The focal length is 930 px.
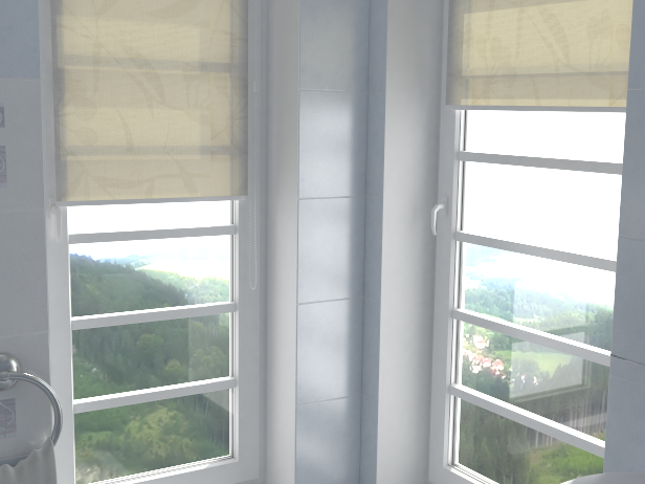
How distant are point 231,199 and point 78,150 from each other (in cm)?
50

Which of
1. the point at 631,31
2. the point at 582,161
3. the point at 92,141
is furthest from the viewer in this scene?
the point at 92,141

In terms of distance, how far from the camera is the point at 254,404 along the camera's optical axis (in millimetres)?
3119

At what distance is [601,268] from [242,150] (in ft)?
3.88

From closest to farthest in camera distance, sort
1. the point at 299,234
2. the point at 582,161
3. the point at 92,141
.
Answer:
the point at 582,161, the point at 92,141, the point at 299,234

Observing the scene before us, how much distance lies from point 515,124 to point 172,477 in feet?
5.07

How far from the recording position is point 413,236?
3.01m

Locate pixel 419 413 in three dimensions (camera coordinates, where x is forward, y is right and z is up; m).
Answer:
(3.12, 0.33, -0.58)

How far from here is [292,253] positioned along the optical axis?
293cm

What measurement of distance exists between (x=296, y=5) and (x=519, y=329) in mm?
1178

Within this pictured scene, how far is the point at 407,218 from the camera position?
9.82 ft

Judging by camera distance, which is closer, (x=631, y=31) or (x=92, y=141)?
(x=631, y=31)

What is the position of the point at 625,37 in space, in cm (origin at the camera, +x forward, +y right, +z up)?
(228, 76, 51)

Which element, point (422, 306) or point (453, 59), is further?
point (422, 306)

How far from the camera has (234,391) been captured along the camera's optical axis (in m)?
3.09

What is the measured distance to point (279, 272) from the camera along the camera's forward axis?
302cm

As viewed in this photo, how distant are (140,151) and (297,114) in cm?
48

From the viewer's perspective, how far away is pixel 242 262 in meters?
3.03

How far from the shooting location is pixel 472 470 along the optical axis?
295 cm

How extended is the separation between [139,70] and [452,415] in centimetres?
146

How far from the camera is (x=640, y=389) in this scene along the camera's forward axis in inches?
81.9

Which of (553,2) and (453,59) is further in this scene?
(453,59)

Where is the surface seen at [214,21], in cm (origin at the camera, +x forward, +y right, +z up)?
(286, -33, 67)
